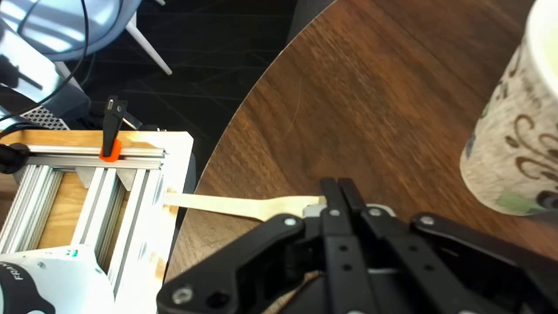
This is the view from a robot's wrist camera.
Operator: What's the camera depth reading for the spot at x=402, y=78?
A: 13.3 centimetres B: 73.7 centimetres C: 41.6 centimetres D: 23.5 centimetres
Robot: D
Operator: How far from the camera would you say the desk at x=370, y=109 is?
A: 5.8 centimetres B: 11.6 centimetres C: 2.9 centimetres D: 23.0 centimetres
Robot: D
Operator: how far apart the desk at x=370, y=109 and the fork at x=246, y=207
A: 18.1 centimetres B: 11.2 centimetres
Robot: B
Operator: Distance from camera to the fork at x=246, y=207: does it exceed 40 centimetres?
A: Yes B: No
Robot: B
